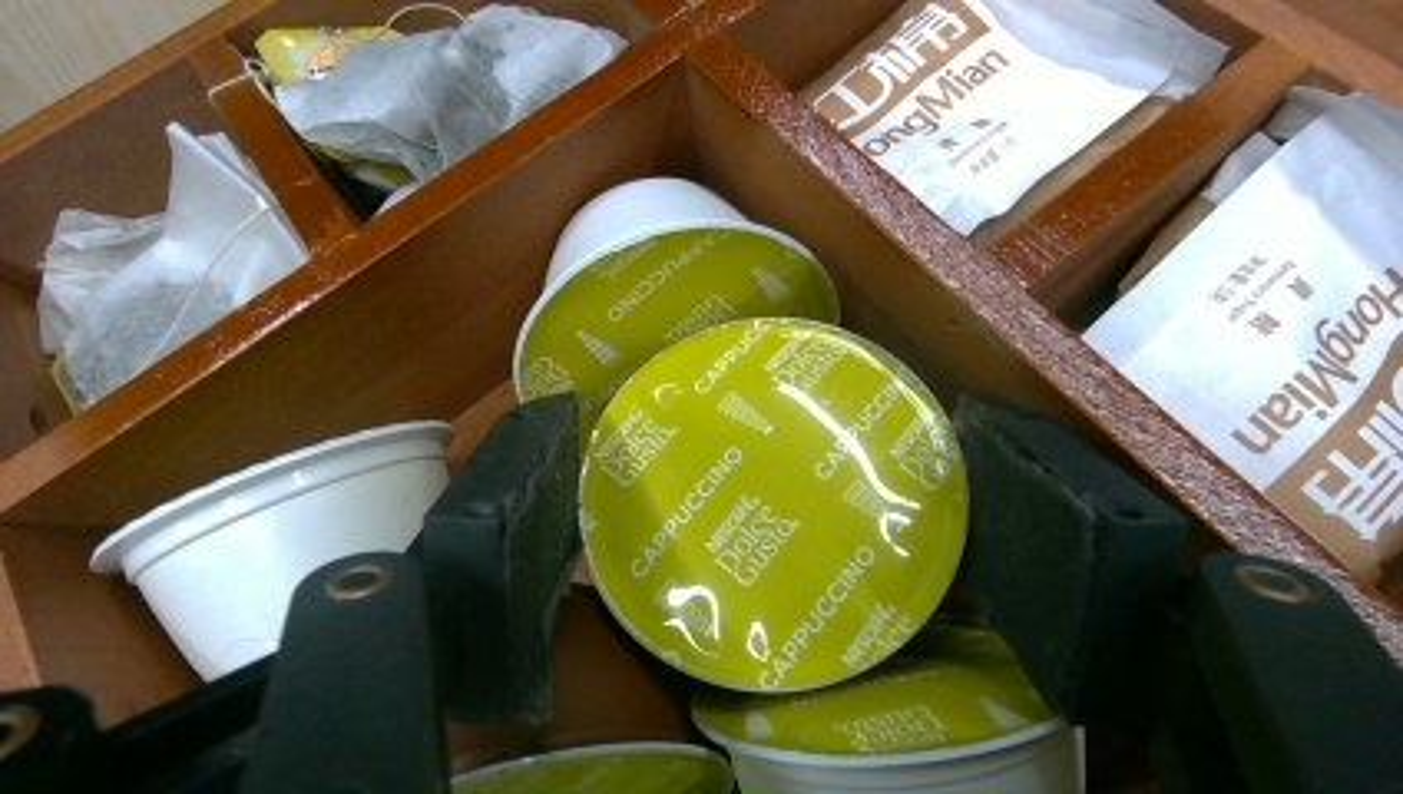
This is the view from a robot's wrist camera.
From the image, the width of the yellow-green foil lid at <775, 501> is estimated at 45 mm.
